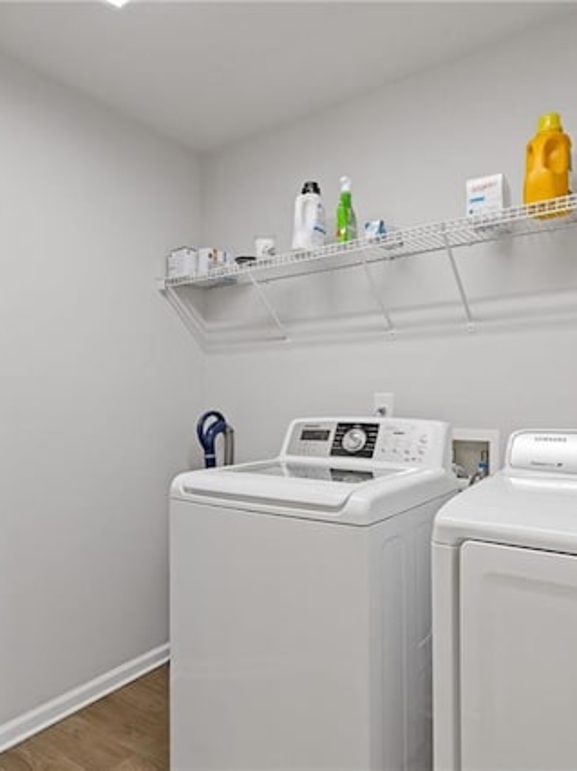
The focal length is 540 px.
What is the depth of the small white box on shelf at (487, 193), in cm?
175.4
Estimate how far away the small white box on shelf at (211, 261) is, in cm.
252.2
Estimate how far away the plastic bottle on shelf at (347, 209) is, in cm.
212.5
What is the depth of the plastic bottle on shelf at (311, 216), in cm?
216.0
